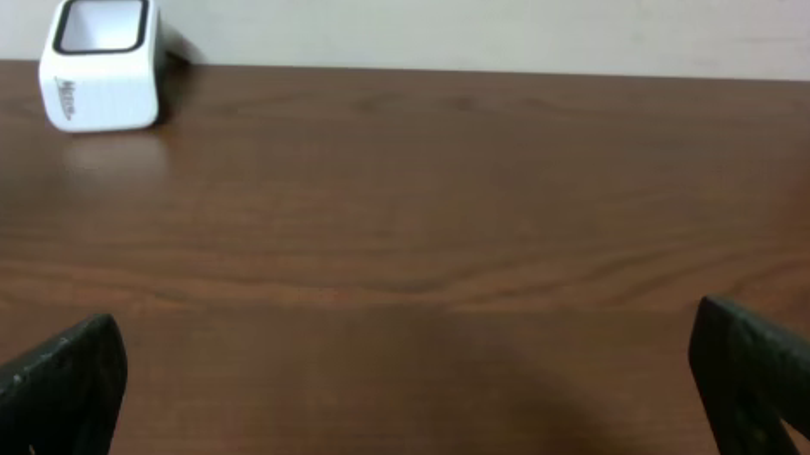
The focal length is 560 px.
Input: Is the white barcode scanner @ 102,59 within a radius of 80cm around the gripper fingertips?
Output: Yes
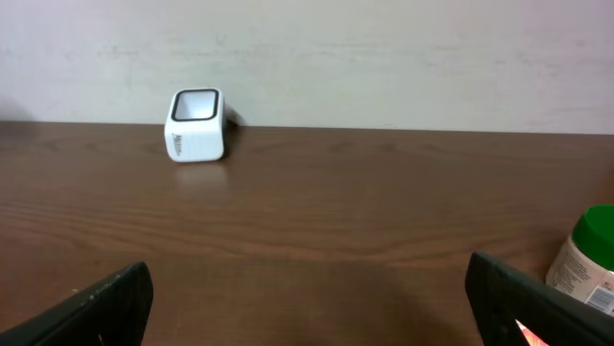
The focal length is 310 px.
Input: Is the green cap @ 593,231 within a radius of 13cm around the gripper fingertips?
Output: No
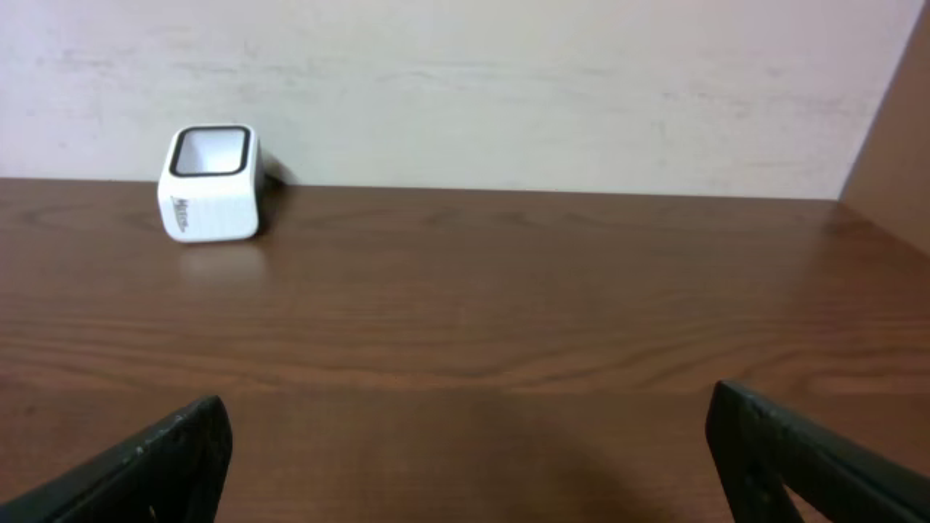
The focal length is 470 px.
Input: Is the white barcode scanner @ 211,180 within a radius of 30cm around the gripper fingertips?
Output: No
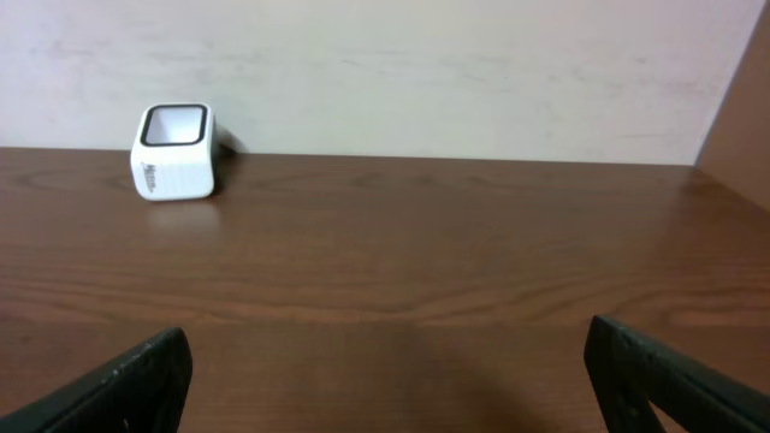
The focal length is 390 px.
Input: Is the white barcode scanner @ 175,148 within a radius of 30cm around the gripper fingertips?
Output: No
